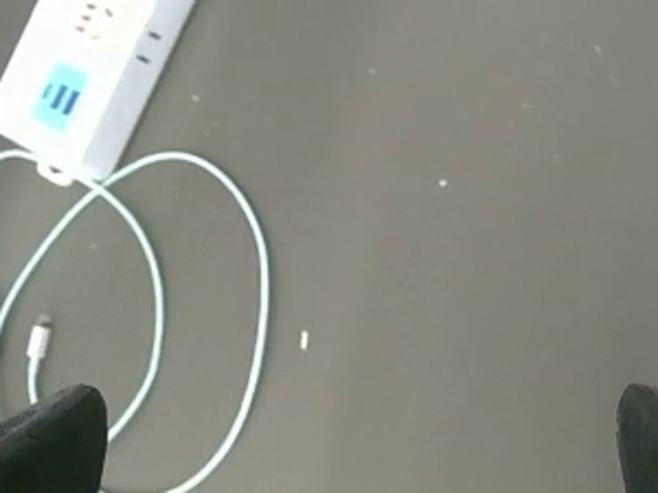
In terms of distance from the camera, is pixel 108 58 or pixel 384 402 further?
pixel 108 58

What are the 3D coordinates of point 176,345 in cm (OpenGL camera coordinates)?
(-7.1, -4.7, -40.9)

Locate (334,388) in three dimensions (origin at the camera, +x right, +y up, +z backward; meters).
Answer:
(0.003, -0.060, -0.360)

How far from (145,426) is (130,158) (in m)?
0.138

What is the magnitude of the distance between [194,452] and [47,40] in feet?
0.749

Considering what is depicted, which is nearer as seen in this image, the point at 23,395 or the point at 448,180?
the point at 448,180

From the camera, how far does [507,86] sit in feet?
1.146

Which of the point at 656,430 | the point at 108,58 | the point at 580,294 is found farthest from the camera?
the point at 108,58

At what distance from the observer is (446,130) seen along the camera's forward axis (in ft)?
1.179

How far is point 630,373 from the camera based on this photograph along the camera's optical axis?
0.298 metres

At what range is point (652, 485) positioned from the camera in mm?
126

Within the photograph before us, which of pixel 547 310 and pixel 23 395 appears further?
pixel 23 395

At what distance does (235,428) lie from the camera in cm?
38.0

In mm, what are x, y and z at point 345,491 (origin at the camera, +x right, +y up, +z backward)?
(7, -100, -347)

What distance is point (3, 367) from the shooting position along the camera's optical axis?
1.533 feet

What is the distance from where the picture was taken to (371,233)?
1.204 ft

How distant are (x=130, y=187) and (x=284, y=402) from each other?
0.148m

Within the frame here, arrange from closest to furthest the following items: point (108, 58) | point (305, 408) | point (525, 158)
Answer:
point (525, 158)
point (305, 408)
point (108, 58)

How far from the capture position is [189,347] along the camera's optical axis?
405 mm

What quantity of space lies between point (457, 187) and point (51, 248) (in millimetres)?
233

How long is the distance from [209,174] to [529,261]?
6.65 inches

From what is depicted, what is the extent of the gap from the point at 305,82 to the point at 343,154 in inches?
1.72

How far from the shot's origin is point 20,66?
1.527ft
